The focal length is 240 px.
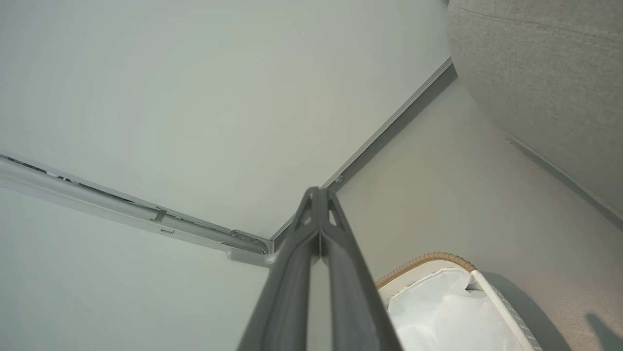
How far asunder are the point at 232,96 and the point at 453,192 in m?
0.54

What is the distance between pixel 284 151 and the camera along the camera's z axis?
26.51 inches

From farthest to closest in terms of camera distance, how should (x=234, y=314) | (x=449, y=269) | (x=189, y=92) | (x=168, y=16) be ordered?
(x=234, y=314), (x=189, y=92), (x=168, y=16), (x=449, y=269)

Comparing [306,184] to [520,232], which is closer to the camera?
[520,232]

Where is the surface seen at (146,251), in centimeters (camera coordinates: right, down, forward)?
(-43.1, 19.9, 60.5)

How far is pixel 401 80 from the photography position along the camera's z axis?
1.914ft

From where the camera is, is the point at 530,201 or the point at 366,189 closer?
the point at 530,201

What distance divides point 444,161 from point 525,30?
1.258 feet

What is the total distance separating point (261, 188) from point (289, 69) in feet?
1.21

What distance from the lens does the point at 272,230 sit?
0.88m

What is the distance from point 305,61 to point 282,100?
0.347 ft

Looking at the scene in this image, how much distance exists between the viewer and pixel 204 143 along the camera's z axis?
0.62 meters

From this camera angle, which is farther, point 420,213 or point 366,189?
point 366,189

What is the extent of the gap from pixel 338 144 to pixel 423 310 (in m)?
0.44

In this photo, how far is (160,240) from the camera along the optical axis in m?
0.65

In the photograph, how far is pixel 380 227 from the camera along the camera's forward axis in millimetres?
606

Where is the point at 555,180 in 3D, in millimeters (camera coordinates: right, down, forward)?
(382, 9, 358)

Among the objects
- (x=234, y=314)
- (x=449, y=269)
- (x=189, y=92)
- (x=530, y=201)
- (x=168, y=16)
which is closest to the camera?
(x=449, y=269)

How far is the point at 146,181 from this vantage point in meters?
0.67

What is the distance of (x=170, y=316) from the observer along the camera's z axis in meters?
0.55

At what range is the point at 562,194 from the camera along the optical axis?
1.128 feet

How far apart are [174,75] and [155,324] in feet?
1.83

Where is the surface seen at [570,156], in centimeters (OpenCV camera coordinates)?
(24.3, -1.7, 21.3)
